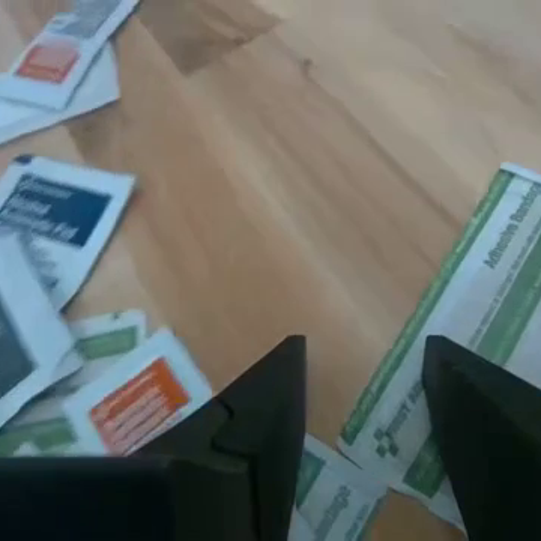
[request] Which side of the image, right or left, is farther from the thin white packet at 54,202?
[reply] right
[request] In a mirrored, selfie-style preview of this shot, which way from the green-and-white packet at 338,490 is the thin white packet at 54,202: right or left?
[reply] right
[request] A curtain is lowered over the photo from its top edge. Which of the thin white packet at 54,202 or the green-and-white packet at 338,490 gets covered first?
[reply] the thin white packet
